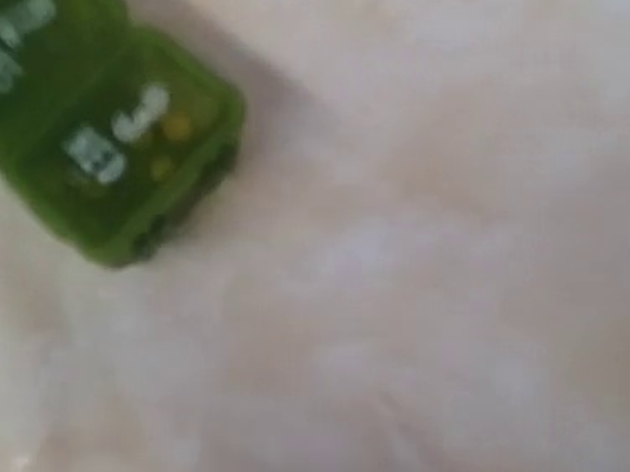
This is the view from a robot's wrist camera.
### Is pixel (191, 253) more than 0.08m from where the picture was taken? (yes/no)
yes

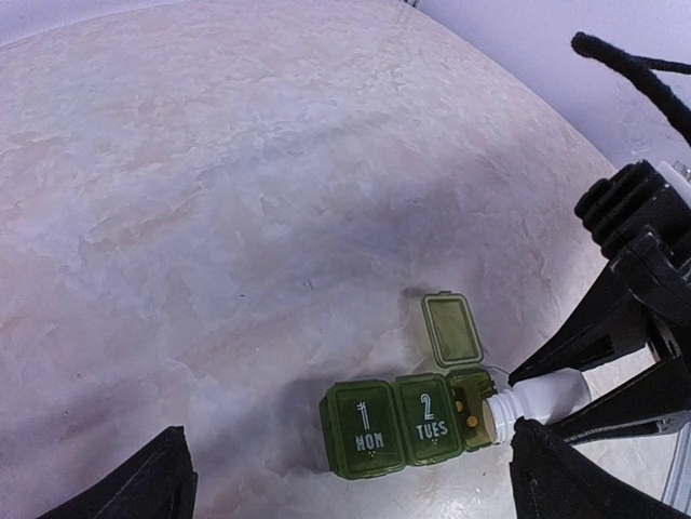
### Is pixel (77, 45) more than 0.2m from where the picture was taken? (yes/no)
yes

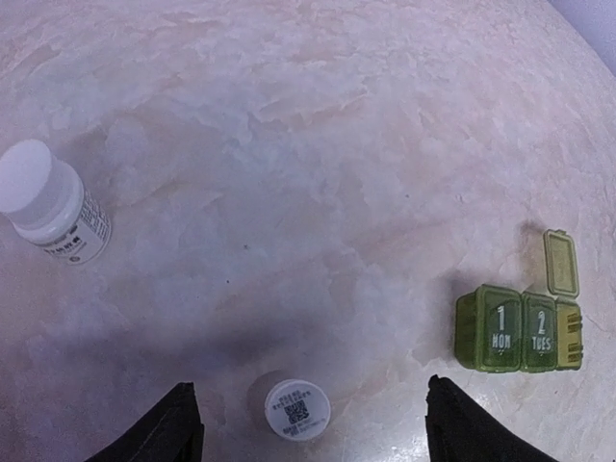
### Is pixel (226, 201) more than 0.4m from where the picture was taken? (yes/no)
no

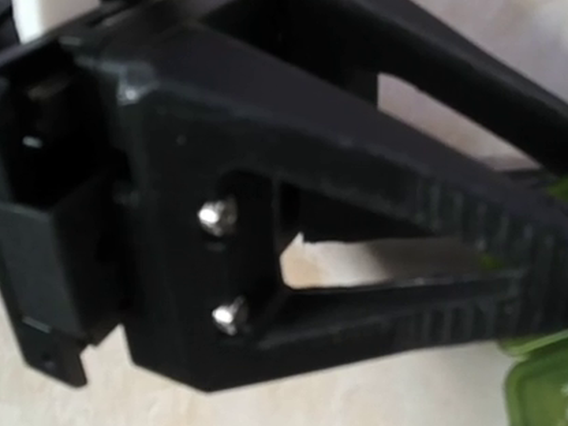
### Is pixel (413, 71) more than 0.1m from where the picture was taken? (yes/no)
yes

